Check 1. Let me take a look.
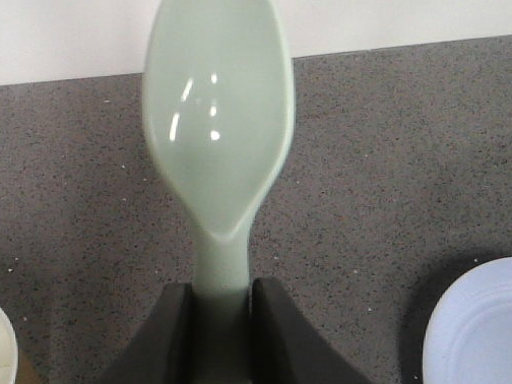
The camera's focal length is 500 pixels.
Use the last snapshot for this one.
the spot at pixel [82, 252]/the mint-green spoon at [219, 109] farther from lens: the spot at pixel [82, 252]
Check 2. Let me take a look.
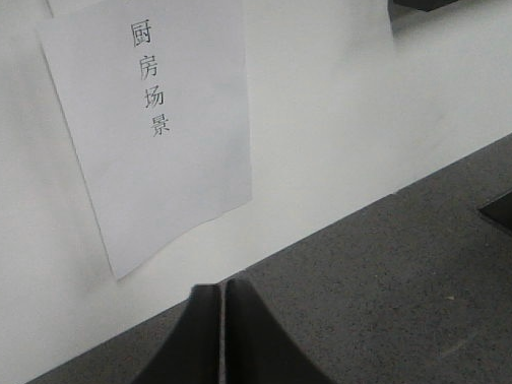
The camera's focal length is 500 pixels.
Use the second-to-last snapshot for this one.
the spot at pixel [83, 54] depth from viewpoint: 0.49 m
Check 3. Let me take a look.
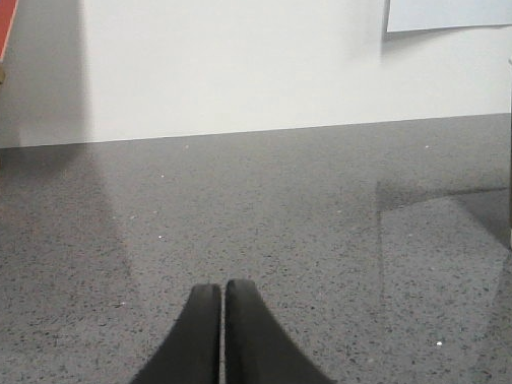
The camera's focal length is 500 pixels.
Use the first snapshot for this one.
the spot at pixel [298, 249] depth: 0.44 m
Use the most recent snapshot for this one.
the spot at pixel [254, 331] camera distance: 0.09 m
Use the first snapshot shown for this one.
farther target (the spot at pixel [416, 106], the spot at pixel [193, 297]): the spot at pixel [416, 106]
